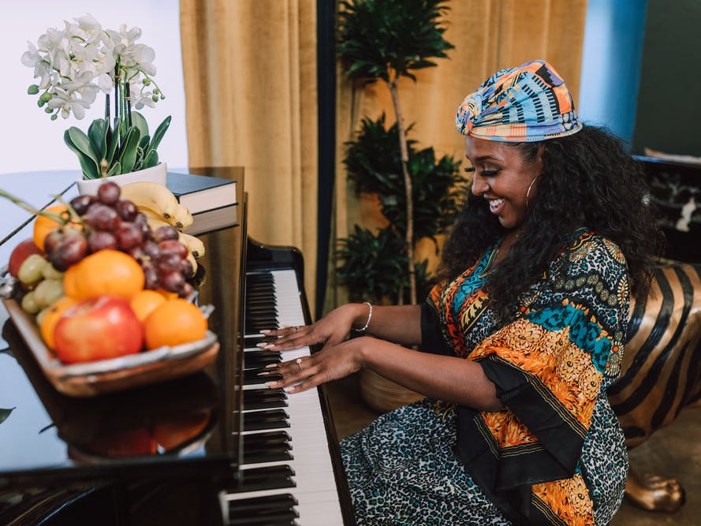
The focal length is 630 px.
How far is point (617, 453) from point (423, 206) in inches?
77.4

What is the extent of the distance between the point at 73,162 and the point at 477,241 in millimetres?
1880

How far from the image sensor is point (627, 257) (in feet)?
4.97

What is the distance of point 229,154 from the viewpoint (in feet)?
9.80

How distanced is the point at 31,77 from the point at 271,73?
102cm

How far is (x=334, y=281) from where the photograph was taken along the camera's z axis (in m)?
3.60

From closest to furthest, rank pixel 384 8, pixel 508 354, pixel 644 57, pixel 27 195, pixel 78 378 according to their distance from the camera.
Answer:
1. pixel 78 378
2. pixel 508 354
3. pixel 27 195
4. pixel 384 8
5. pixel 644 57

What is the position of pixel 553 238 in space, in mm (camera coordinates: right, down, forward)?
(469, -56, 1455)

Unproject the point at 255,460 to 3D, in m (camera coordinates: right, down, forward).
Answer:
(-0.17, 0.36, 1.15)

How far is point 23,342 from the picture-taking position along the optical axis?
39.6 inches

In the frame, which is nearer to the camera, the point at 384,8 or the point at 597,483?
the point at 597,483

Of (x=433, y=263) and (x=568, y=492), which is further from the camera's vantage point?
(x=433, y=263)

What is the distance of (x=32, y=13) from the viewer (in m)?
2.52

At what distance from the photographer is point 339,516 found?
1092 millimetres

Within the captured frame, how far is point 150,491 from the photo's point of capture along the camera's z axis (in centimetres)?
85

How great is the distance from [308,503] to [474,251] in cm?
94

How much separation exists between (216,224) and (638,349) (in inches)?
56.3

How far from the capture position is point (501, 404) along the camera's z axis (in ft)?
4.50

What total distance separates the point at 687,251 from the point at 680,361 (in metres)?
1.29

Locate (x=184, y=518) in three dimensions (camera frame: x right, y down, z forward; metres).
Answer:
(-0.21, 0.32, 0.80)

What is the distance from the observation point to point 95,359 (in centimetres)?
72

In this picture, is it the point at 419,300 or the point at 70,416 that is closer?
the point at 70,416

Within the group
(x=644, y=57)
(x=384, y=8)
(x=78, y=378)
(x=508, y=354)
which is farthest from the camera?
(x=644, y=57)
